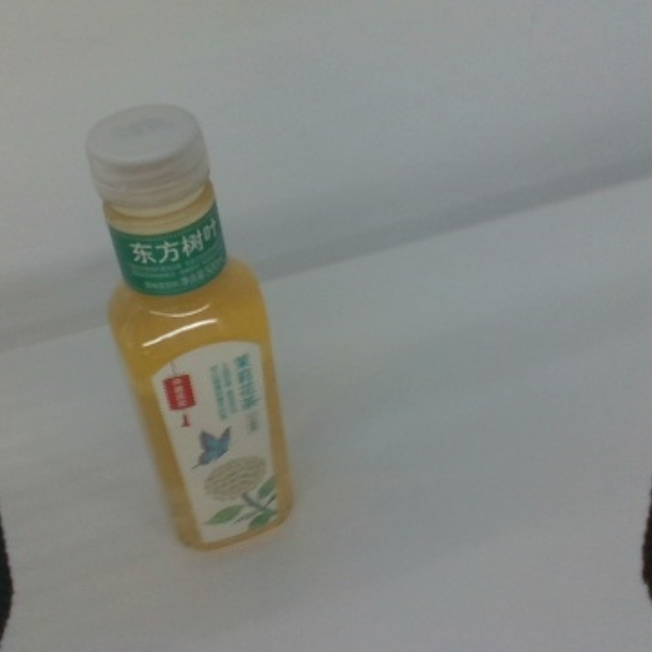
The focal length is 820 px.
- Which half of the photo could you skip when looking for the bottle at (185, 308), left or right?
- Right
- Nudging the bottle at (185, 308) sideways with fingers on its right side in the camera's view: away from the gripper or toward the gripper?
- Away from the gripper
